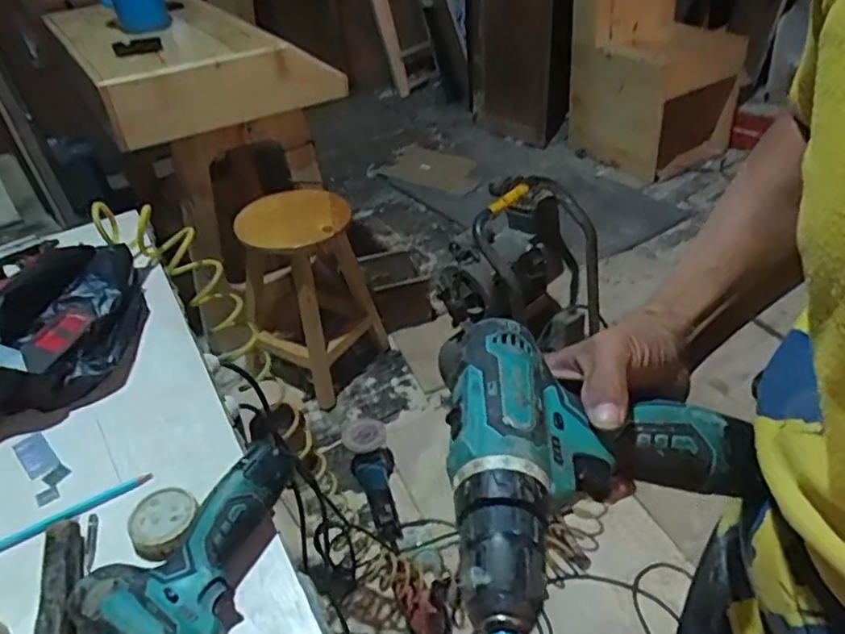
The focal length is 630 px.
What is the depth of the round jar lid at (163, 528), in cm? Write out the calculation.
Edges: (182, 488), (139, 556)
True span ~ 7.2 cm
Span in the image = sqrt((182 - 139)**2 + (556 - 488)**2) = 80 px
Distance = focal length * true span / span in the image = 630 * 7.2 / 80 = 56.7 cm
